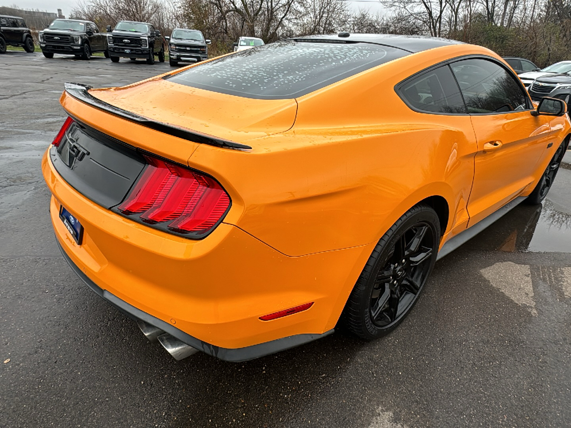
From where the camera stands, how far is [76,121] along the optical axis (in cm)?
189

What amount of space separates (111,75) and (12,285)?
13304 millimetres

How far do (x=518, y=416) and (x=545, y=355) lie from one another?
527mm

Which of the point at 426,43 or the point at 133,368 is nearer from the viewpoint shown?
the point at 133,368

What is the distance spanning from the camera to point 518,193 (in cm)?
341

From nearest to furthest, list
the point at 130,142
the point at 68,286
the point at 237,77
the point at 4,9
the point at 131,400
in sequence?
1. the point at 130,142
2. the point at 131,400
3. the point at 237,77
4. the point at 68,286
5. the point at 4,9

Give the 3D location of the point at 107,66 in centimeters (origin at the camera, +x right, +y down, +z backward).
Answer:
(-757, -628, -1766)

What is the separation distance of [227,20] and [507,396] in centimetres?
3287

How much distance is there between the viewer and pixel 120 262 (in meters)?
1.62

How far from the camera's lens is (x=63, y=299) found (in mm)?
2430

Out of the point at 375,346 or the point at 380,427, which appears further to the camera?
the point at 375,346

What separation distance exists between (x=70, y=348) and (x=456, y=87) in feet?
8.37

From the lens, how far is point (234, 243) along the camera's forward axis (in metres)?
1.38

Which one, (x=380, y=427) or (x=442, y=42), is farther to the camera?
(x=442, y=42)

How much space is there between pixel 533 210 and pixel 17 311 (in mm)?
4532

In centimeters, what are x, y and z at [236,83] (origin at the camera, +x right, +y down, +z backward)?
(-24, -65, -204)

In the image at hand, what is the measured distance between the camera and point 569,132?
163 inches

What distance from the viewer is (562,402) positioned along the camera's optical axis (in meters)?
1.83

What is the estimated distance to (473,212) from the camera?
2669 mm

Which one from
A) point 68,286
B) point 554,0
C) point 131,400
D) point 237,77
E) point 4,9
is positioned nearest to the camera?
point 131,400

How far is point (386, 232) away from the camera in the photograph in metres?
1.88

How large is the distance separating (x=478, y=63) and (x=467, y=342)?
1.83 m

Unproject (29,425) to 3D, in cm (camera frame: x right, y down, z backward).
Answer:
(-102, 85, -167)
